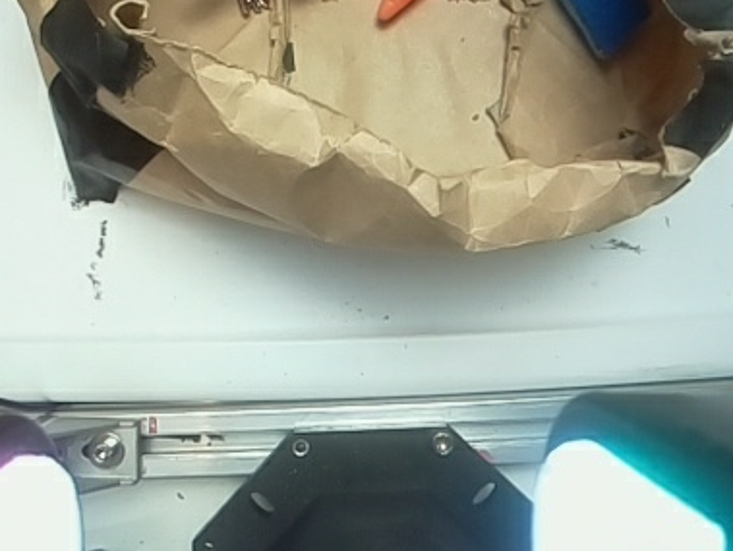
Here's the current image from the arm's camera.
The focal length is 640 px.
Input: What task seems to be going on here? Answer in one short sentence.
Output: The robot seems to be putting items into a paper bag or taking them out.
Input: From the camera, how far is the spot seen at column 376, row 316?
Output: 0.298 m
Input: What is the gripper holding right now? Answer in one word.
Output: Nothing
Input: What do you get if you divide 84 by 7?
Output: You get 12
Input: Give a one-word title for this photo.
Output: Bag
